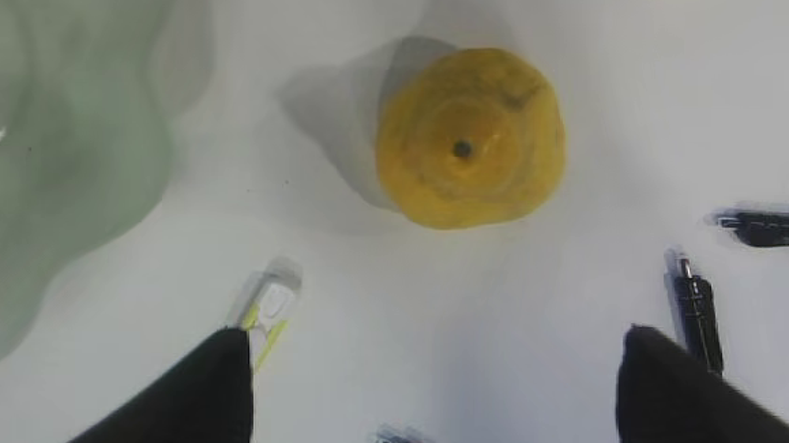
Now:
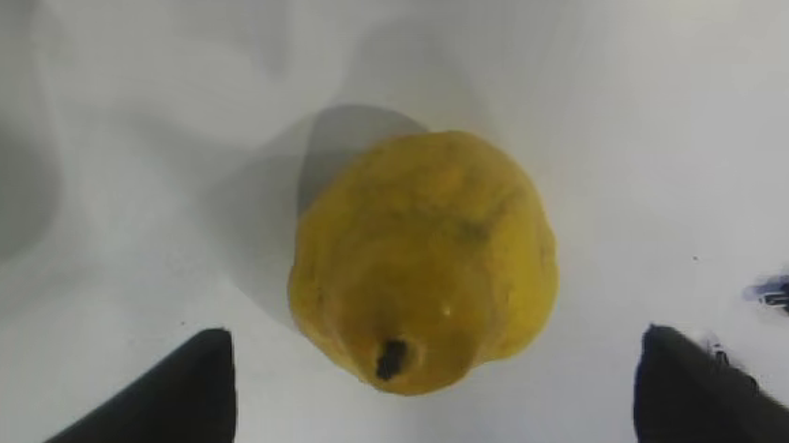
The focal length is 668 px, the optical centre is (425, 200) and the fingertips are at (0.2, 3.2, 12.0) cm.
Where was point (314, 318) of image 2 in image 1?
[397, 158]
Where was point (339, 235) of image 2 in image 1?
[422, 99]
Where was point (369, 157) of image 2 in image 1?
[441, 61]
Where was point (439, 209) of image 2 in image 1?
[491, 87]
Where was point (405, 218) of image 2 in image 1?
[469, 89]
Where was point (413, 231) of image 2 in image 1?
[474, 94]
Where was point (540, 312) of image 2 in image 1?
[551, 178]
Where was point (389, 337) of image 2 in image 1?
[460, 140]
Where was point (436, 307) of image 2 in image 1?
[490, 130]
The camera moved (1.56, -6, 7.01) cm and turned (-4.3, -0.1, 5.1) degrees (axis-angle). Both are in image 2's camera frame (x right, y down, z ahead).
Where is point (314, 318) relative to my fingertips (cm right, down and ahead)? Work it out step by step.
Same point in image 1: (397, 158)
Lens distortion: small
With the camera's turn undone = (397, 158) rotated by (4.3, 0.1, -5.1) degrees = (392, 110)
Parallax in y = 110 - 318 = -208 px
Pixels from centre = 110 - 200 = -90 px
Depth = (focal length * move down - pixels from centre * move ahead) / parallax = (668 * (-6) - (-90) * 7.01) / (-208) = (-4008 - (-630.9)) / (-208) = -3377.1 / (-208) = 16.2 cm
Right of the camera = (x - centre x) * depth / focal length = (314 - 425) * 16.2 / 668 = -2.7 cm
Down from the camera = (y - centre y) * depth / focal length = (318 - 200) * 16.2 / 668 = 2.9 cm
Offset = (right, down, depth) - fingertips = (-2.7, 2.9, 16.2) - (0.2, 3.2, 12.0) = (-2.9, -0.3, 4.2) cm
Would closing now pinch that exact spot? no
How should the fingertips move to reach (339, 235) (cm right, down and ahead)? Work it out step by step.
Same point in image 1: (422, 99)
Lens distortion: small
With the camera's turn undone = (422, 99) rotated by (4.3, 0.1, -5.1) degrees = (412, 48)
Parallax in y = 48 - 235 = -187 px
Pixels from centre = 48 - 200 = -152 px
Depth = (focal length * move down - pixels from centre * move ahead) / parallax = (668 * (-6) - (-152) * 7.01) / (-187) = (-4008 - (-1065.52)) / (-187) = -2942.48 / (-187) = 15.7 cm
Right of the camera = (x - centre x) * depth / focal length = (339 - 425) * 15.7 / 668 = -2.0 cm
Down from the camera = (y - centre y) * depth / focal length = (235 - 200) * 15.7 / 668 = 0.8 cm
Offset = (right, down, depth) - fingertips = (-2.0, 0.8, 15.7) - (0.2, 3.2, 12.0) = (-2.2, -2.4, 3.7) cm
Would closing now pinch that exact spot? no
